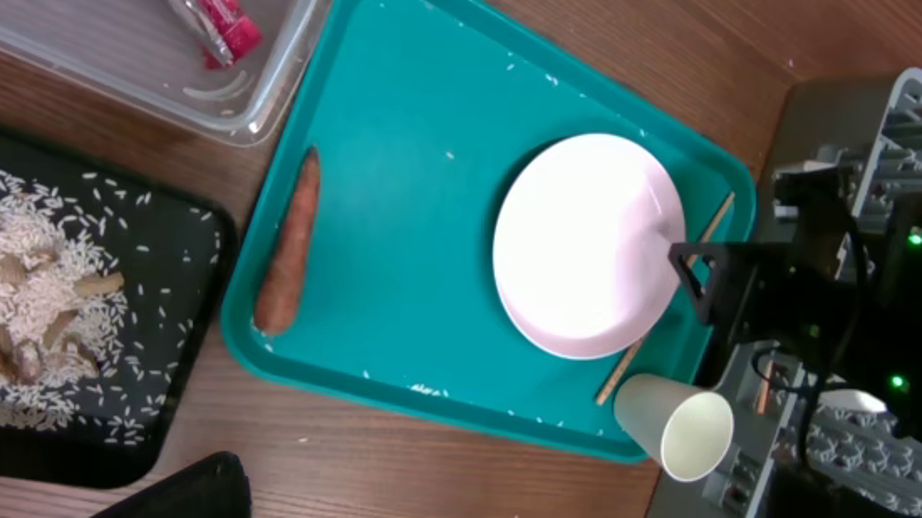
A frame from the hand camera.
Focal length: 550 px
in gripper-cam coordinates, is the teal tray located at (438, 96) an up move or a down move? Use a full sentence.
In the camera picture, the vertical way to aim at the teal tray is up.

Is the gripper going to be short of the teal tray even after moving 79 cm in the direction it points?
No

Do we move right or left to line up with the teal tray? Use a full sentence.
Relative to the gripper, the teal tray is on the left.

